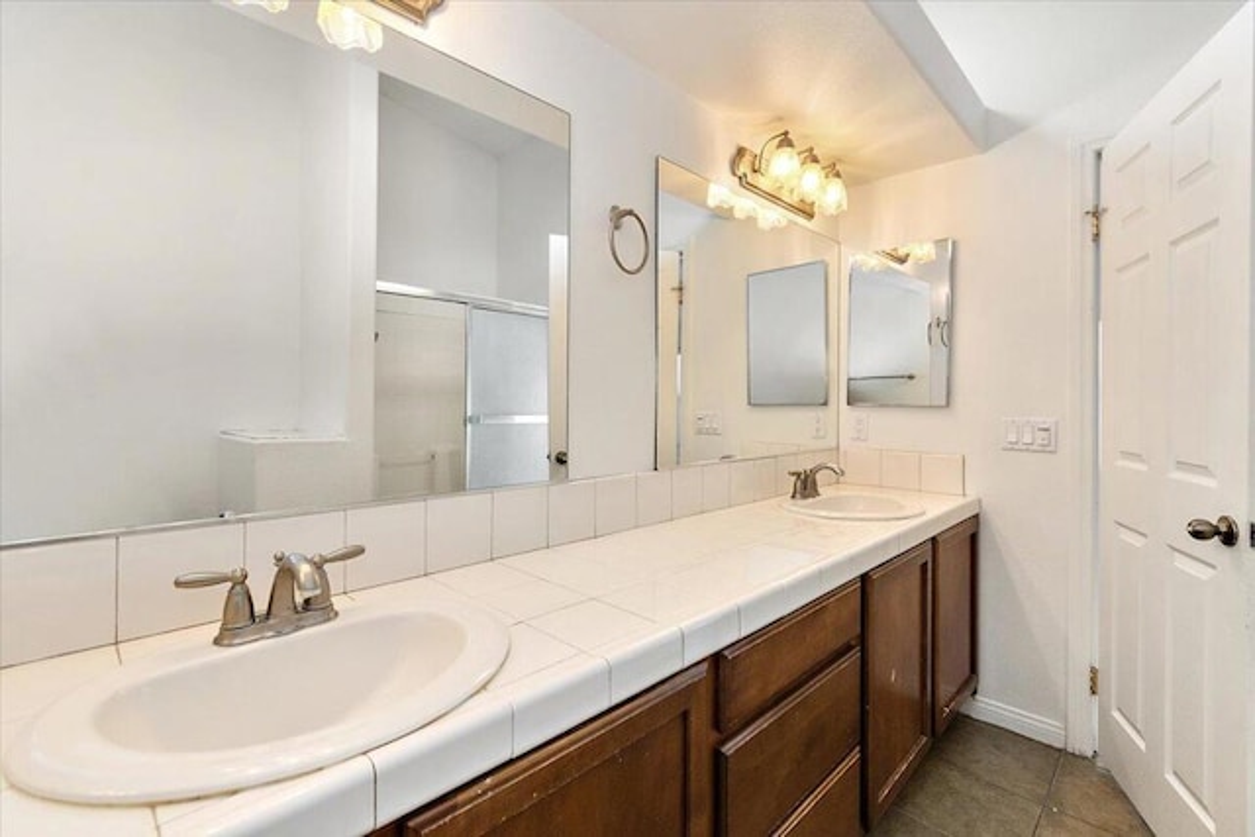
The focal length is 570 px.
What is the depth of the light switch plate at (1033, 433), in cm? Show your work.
Endpoints: (1001, 432), (1057, 434)
True span: about 19.6 cm
Span in pixels = sqrt((1057 - 1001)^2 + (434 - 432)^2) = 56 px
Depth = focal length * true span / span in pixels = 570 * 19.6 / 56 = 199.5 cm
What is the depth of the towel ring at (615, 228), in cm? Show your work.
Endpoints: (629, 207), (629, 275)
True span: about 18.1 cm
Span in pixels = 275 - 207 = 68 px
Depth = focal length * true span / span in pixels = 570 * 18.1 / 68 = 151.7 cm
